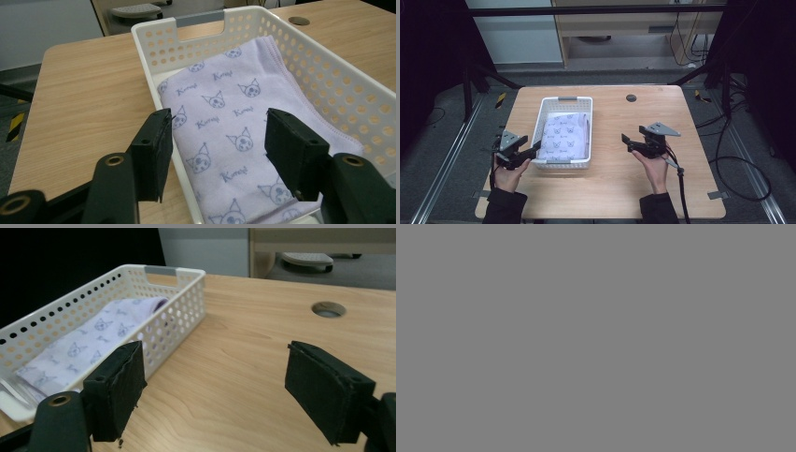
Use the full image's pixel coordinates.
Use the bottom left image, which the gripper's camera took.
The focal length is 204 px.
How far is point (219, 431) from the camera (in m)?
0.21
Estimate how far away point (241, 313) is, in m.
0.36
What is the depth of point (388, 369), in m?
0.23
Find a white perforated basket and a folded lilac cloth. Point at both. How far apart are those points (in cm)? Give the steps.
White perforated basket: at (187, 298), depth ≈ 30.0 cm
Folded lilac cloth: at (89, 343), depth ≈ 31.7 cm
Offset in the image plane ≈ 16.9 cm
Depth offset = 31.7 - 30.0 = 1.7 cm
Straight-line distance = √(offset in the image plane² + depth offset²) = √(16.9² + 1.7²) = 17.0 cm
